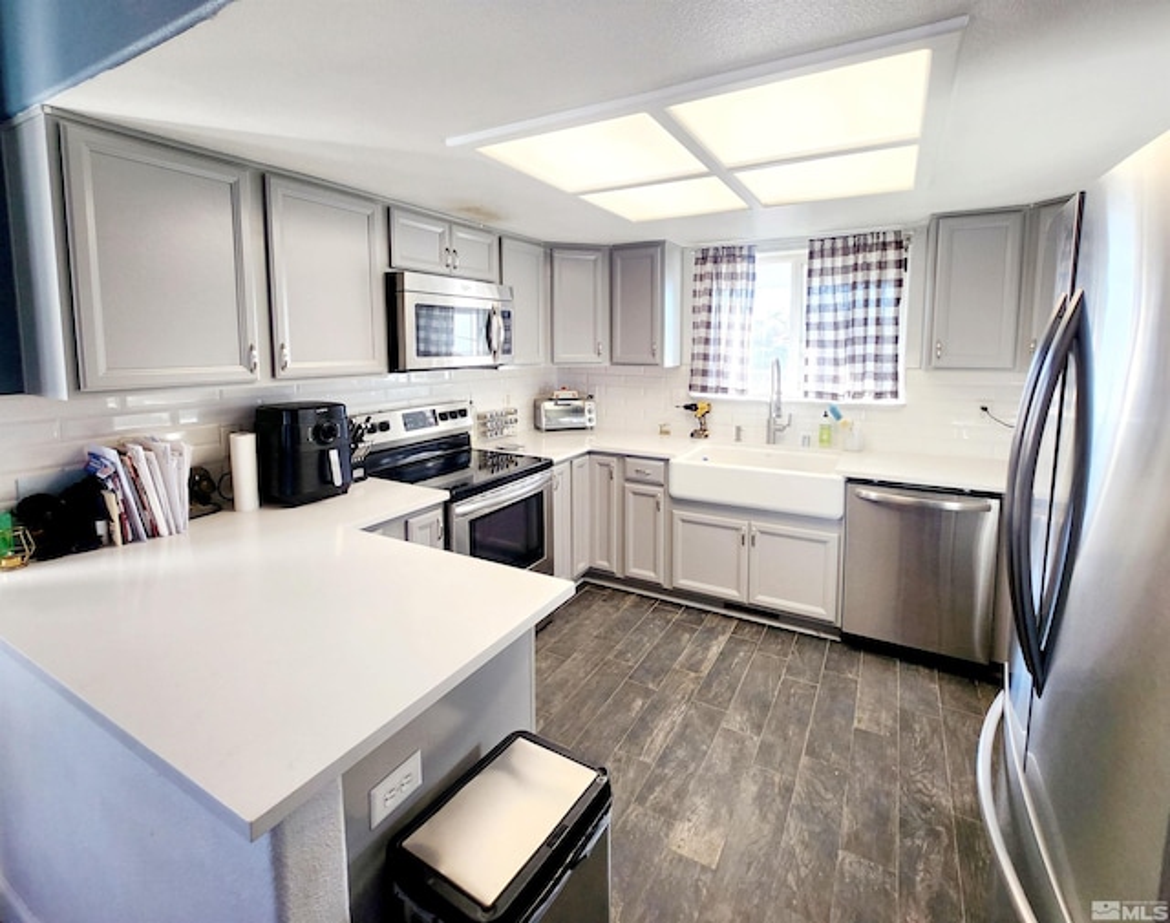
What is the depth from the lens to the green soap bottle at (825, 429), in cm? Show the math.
Edge pixels: (827, 411), (824, 448)
Physical span parallel to the image plane: about 21.5 cm
Span in the image = sqrt((827 - 824)^2 + (448 - 411)^2) = 37 px
Focal length: about 620 px
Distance from the camera = focal length * physical span / span in the image = 620 * 21.5 / 37 = 360.3 cm
